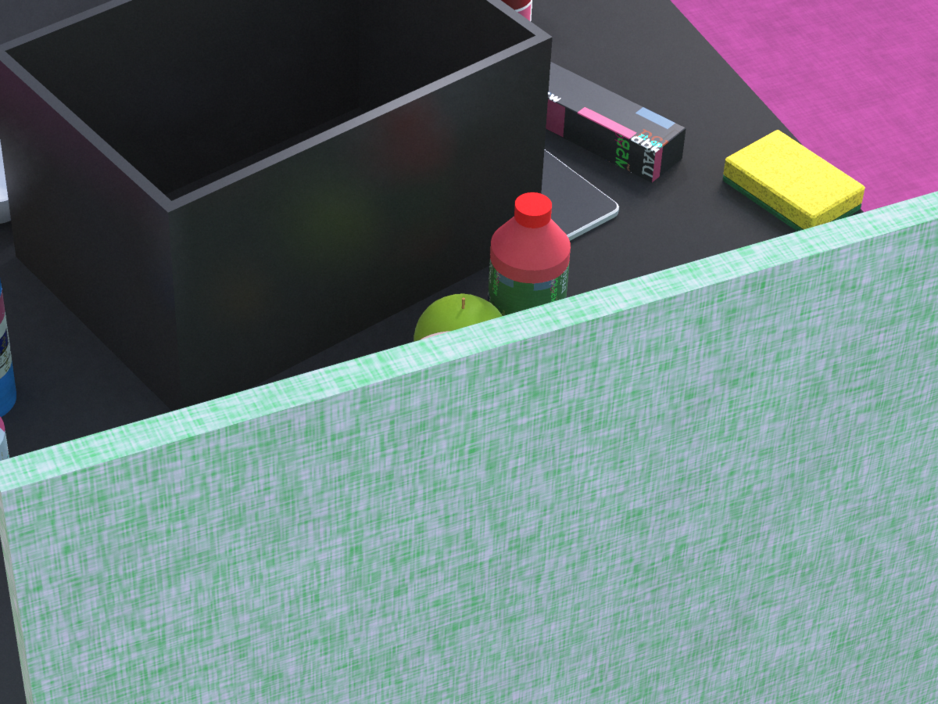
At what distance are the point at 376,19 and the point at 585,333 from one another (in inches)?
37.55

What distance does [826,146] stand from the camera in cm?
360.0

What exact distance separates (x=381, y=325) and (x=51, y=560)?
2.786 feet

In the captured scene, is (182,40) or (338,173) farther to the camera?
(182,40)

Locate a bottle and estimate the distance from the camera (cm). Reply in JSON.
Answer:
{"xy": [528, 258], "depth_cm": 184.1}

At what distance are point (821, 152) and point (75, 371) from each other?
6.411ft

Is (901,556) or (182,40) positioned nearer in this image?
(901,556)

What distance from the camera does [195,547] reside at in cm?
114.2

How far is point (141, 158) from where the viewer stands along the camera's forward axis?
6.565ft

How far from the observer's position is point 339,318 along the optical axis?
1.896 m

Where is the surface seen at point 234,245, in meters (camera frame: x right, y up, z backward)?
(-0.182, 0.083, -1.758)

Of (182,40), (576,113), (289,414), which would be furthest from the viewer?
(576,113)

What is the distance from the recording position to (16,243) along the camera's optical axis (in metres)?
1.967

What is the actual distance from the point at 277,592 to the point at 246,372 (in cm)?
67.7

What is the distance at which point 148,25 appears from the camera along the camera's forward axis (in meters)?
1.918

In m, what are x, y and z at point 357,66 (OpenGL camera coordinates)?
(-0.104, 0.267, -2.120)

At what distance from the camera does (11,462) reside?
1.073m

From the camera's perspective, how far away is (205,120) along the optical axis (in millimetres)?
2027

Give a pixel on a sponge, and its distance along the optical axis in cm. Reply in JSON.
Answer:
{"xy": [793, 182], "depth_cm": 205.3}
